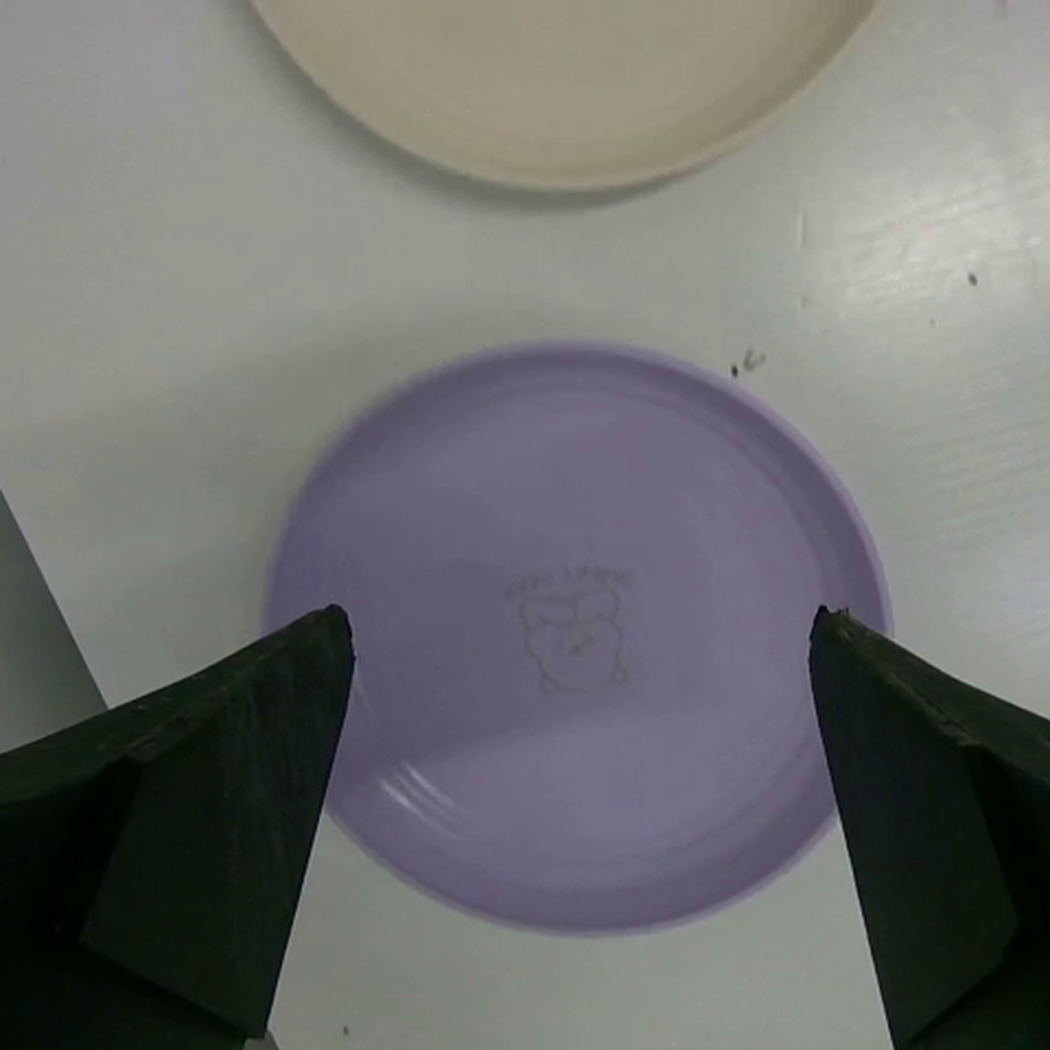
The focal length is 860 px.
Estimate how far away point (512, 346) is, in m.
0.27
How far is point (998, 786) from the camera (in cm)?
7.8
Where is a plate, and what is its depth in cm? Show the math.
Pixel: (580, 547)
Endpoints: (487, 914), (650, 354)
Span in the image = √((650 − 487)² + (914 − 354)²) = 583 px
Physical span ≈ 19.9 cm
Depth = focal length × physical span ÷ span in the image = 860 × 19.9 ÷ 583 = 29.4 cm
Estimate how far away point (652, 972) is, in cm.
32.3
